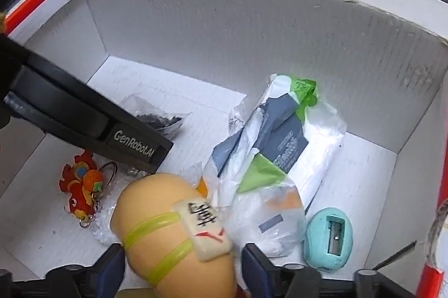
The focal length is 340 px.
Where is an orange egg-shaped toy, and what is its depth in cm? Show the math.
Pixel: (178, 244)
Endpoints: (134, 271), (220, 224)
Size in pixels = sqrt((220 - 134)^2 + (271 - 224)^2) = 98 px
Physical size ≈ 3.7 cm
Distance from the camera = focal length * physical size / size in pixels = 340 * 3.7 / 98 = 12.8 cm
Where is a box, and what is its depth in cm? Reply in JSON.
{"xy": [232, 19], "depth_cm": 20.4}
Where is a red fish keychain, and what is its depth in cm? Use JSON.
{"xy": [80, 185], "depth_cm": 22.8}
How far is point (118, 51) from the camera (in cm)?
29.1
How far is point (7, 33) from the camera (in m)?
0.199
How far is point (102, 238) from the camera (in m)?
0.215
